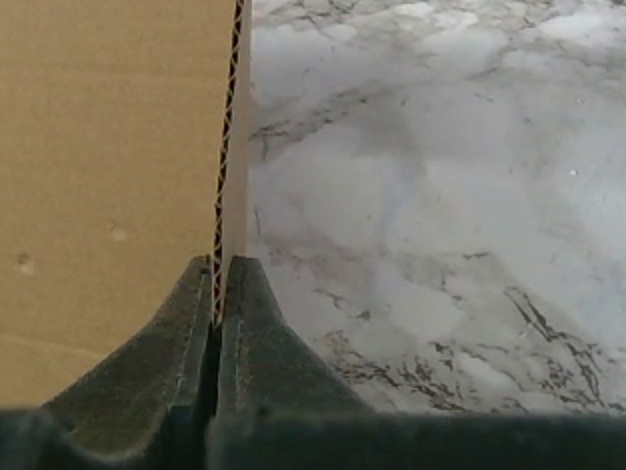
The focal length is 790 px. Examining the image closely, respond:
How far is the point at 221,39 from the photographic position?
0.496ft

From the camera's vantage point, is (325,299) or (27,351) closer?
(27,351)

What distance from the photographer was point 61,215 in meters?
0.168

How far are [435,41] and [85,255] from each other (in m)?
0.175

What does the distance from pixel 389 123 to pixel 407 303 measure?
0.221 feet

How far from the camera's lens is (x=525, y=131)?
27.2 centimetres

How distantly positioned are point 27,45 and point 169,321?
8.4cm

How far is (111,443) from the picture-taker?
0.069 meters

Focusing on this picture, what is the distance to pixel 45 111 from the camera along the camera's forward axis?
16.4 cm

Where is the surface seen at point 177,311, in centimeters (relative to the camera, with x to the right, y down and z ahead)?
(-2.0, 1.1, 11.3)

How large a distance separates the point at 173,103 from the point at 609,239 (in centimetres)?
15.9

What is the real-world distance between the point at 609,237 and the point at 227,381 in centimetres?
19.5

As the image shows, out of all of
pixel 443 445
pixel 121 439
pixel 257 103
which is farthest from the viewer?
pixel 257 103

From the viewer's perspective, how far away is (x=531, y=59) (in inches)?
10.96

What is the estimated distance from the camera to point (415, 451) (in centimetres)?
3.3

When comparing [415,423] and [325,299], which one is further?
[325,299]

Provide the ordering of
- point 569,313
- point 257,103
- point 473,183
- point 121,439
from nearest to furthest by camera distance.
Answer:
1. point 121,439
2. point 569,313
3. point 473,183
4. point 257,103

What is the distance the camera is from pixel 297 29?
31.6 cm

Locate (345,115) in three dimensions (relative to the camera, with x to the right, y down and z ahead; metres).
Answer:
(0.012, -0.046, 0.298)

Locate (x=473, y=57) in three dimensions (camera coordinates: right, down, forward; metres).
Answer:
(0.058, -0.065, 0.286)

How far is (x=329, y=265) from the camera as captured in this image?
284 millimetres

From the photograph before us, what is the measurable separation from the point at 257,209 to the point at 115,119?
14.3 centimetres

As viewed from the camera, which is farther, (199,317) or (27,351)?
(27,351)
